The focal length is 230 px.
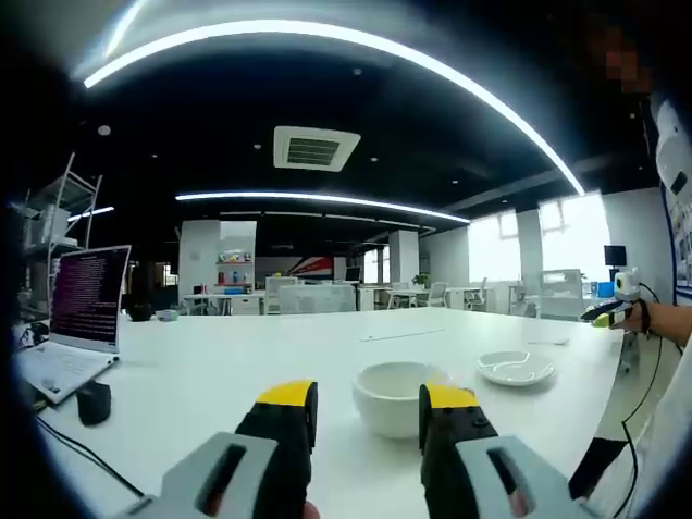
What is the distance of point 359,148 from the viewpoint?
2.92 meters

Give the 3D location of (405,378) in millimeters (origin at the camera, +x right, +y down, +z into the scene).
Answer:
(69, 138, 237)

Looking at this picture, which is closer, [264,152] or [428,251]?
[264,152]

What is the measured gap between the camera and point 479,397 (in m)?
0.23

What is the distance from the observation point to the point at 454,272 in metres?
5.30

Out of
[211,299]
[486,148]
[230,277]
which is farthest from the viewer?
[230,277]

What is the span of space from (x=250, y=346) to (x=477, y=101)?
111.39 inches

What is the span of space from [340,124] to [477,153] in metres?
1.99

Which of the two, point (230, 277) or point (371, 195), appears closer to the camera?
point (230, 277)

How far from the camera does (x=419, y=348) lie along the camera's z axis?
0.48m

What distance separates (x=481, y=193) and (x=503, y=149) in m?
1.52

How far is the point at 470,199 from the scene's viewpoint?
4.29 m

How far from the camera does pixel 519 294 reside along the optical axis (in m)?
3.68

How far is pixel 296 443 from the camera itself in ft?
0.19

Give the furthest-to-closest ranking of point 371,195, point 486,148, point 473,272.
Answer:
1. point 473,272
2. point 371,195
3. point 486,148

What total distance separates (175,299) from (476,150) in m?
5.95

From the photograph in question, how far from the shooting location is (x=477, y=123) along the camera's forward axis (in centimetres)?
210.3

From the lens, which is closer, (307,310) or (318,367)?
(318,367)

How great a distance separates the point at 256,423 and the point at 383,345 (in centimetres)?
51.3

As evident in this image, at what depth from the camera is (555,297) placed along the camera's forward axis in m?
1.32

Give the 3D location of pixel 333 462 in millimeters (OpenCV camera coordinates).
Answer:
(-14, 174, 140)

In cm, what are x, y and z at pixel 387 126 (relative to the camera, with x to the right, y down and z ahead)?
(48.1, -163.5, 244.3)

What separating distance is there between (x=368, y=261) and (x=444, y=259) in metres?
2.01
